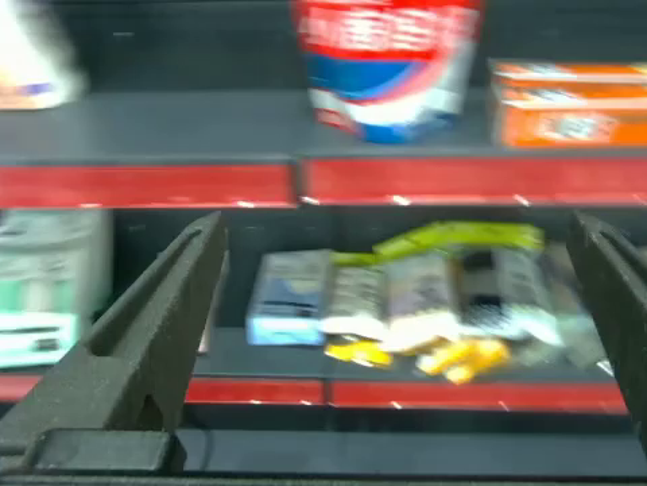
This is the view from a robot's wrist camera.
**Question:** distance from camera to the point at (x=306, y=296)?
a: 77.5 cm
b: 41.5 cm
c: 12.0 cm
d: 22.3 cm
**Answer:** a

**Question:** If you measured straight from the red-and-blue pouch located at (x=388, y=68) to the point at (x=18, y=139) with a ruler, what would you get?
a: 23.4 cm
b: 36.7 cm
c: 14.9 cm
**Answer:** b

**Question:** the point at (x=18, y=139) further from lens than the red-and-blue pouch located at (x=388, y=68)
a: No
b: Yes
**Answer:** b

